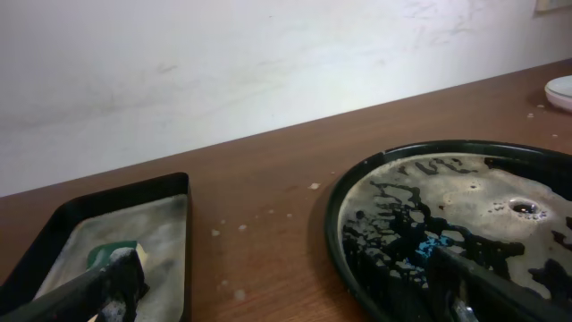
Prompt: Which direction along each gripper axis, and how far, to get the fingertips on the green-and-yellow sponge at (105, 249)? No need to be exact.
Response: 20cm to the left, 15cm down, 17cm forward

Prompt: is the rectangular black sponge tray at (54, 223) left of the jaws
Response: yep

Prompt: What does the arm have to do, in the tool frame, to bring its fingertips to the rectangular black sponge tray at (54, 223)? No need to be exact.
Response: 31cm to the left, 17cm down, 24cm forward

